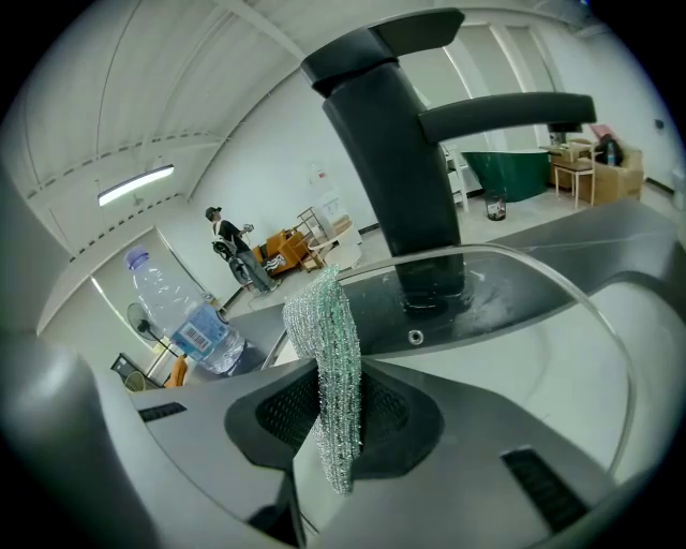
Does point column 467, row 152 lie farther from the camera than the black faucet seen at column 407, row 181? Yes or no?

Yes

